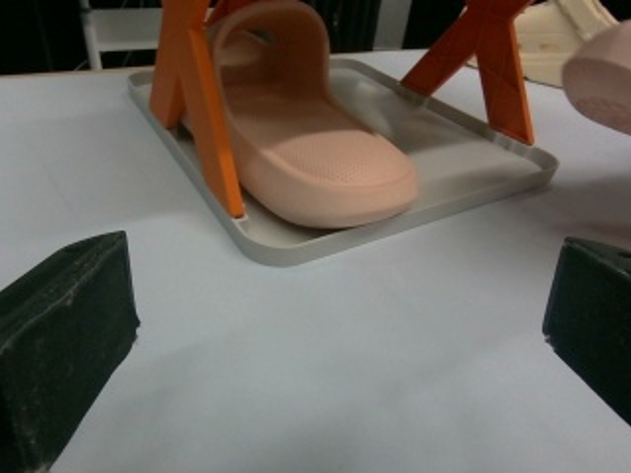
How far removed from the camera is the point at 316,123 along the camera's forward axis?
248 millimetres

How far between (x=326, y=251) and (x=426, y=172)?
0.116 meters

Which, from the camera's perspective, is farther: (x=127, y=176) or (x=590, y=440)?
(x=127, y=176)

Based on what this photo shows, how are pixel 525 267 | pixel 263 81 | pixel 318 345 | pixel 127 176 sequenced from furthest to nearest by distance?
pixel 263 81 → pixel 127 176 → pixel 525 267 → pixel 318 345

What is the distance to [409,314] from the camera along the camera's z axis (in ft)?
0.617

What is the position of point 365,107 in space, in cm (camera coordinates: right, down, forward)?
(4.3, -11.2, 37.3)

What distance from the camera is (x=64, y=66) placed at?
150.6 cm

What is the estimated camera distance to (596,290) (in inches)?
2.75

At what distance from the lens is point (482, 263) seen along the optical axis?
0.222 m

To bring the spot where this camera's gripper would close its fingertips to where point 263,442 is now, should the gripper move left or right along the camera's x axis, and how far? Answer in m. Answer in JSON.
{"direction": "left", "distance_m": 0.022}

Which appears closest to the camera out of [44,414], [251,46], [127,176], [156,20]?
[44,414]

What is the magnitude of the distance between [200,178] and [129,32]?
1737 mm

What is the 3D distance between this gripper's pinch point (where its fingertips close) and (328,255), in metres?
0.099

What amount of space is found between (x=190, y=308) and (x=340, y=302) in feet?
0.210

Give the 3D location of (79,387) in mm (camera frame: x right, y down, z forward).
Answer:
(-42, 27, 74)

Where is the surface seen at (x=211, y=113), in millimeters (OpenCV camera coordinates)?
(-49, -58, 201)

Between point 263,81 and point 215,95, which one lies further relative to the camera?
point 263,81

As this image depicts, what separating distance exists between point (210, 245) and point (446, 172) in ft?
0.557

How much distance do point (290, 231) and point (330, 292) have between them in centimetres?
4.3

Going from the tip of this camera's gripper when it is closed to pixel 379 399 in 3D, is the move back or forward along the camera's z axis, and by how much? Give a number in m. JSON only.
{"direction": "forward", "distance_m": 0.039}

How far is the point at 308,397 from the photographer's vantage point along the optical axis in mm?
151

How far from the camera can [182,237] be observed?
0.211 meters

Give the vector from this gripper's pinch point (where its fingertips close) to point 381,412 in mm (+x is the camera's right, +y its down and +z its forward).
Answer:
(17, 54, 35)

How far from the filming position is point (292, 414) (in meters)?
0.145

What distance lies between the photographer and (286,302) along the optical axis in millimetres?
185

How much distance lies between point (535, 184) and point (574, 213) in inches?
1.25
